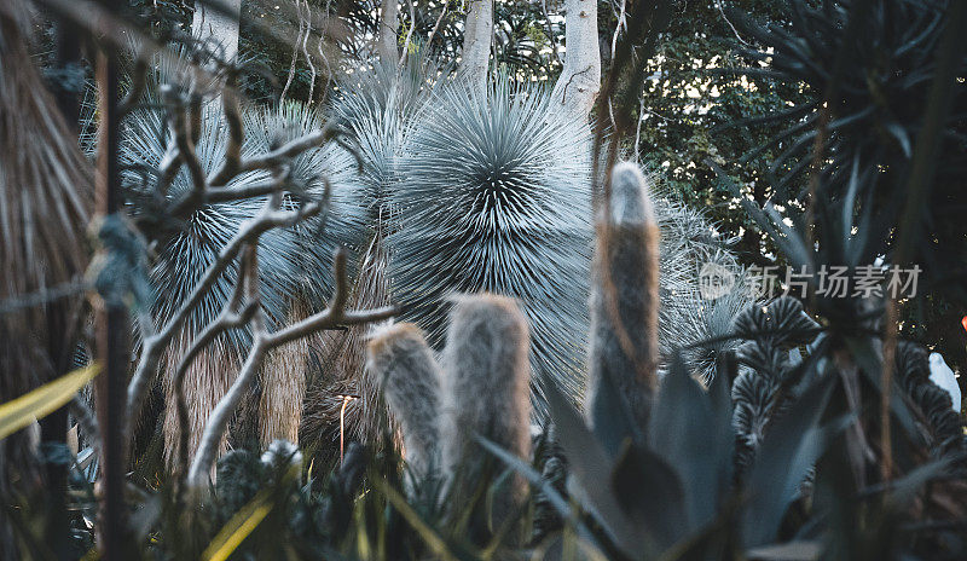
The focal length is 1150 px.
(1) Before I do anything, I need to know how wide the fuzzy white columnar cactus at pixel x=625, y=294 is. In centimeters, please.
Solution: I'd estimate 17.8cm.
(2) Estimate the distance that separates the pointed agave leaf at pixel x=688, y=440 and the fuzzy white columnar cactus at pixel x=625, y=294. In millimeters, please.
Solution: ~436mm
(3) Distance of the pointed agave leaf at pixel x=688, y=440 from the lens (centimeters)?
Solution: Estimated at 293.4cm.
